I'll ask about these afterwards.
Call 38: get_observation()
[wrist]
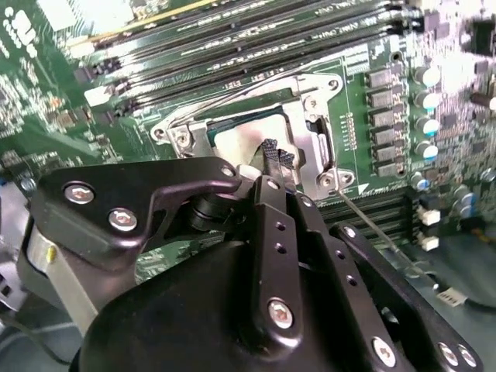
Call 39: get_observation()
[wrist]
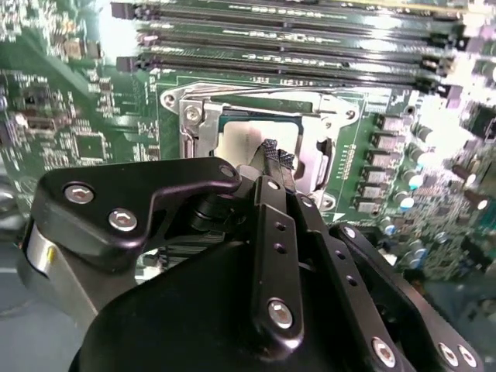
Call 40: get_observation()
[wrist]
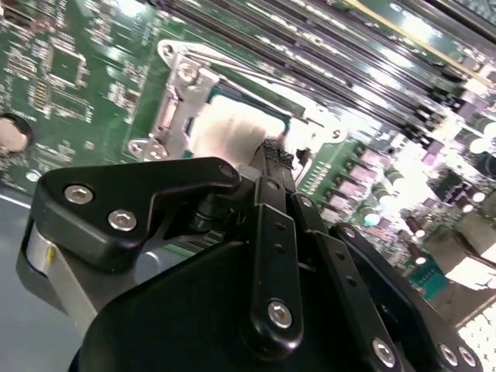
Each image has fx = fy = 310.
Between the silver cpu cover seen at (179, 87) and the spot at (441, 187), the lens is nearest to the silver cpu cover seen at (179, 87).
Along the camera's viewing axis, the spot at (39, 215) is 6.9 cm out.
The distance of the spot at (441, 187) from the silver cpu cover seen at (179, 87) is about 15.2 cm.
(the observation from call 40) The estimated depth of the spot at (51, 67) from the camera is 15.3 cm.
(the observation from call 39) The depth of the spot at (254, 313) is 6.0 cm.
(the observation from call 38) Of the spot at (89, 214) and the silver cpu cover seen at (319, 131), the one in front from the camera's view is the spot at (89, 214).
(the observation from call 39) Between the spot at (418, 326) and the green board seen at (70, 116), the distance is 17.7 cm.
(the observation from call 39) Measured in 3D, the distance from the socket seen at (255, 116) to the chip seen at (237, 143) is 1.7 cm.
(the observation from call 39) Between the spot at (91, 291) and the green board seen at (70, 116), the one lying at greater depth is the green board seen at (70, 116).
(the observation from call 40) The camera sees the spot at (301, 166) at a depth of 16.8 cm.
